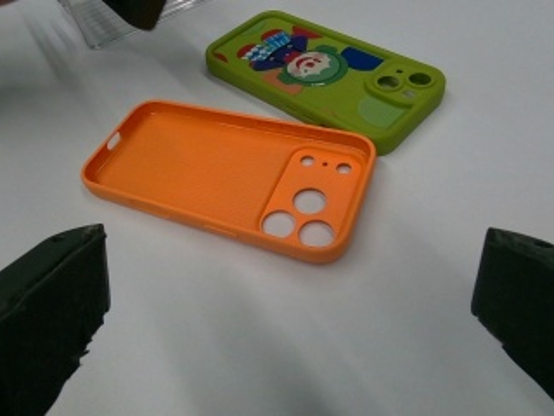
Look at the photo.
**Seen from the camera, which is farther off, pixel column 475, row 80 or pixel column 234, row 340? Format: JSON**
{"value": "pixel column 475, row 80"}

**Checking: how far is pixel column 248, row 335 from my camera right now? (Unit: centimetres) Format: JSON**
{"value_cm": 15.8}

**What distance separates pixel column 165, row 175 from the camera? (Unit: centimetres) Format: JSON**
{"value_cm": 21.3}

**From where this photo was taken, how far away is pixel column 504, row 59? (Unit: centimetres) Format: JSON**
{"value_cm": 25.1}

